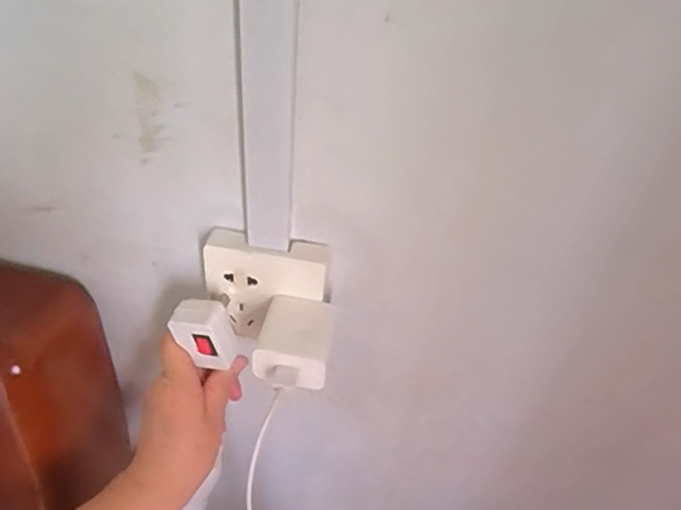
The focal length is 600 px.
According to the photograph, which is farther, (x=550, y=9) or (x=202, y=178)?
(x=202, y=178)

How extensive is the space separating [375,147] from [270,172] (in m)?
0.06

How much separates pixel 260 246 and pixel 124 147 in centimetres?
11.2

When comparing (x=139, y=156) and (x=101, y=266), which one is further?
(x=101, y=266)

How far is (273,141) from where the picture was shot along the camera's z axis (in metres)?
0.37

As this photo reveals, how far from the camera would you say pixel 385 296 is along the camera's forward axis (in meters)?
0.43

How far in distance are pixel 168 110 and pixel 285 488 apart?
423 mm

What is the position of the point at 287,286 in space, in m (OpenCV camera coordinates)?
(-0.038, 0.021, 0.413)

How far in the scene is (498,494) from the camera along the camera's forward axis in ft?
1.80

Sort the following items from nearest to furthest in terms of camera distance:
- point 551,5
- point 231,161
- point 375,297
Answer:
1. point 551,5
2. point 231,161
3. point 375,297

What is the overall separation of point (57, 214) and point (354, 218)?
0.23 metres

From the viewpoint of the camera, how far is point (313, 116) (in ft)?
1.17

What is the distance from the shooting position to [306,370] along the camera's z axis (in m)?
0.38

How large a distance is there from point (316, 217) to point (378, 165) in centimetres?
5.2

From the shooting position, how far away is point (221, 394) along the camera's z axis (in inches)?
16.13

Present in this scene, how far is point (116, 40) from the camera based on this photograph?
350 millimetres

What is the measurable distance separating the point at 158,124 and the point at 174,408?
0.615ft

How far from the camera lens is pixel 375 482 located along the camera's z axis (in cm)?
56.5

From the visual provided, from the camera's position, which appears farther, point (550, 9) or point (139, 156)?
point (139, 156)

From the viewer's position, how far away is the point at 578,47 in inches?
14.00

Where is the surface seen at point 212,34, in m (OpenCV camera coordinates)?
(-0.072, -0.119, 0.335)

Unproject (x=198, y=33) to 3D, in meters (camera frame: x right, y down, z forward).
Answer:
(-0.080, -0.121, 0.336)

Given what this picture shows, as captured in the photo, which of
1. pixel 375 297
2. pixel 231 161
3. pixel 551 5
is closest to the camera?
pixel 551 5
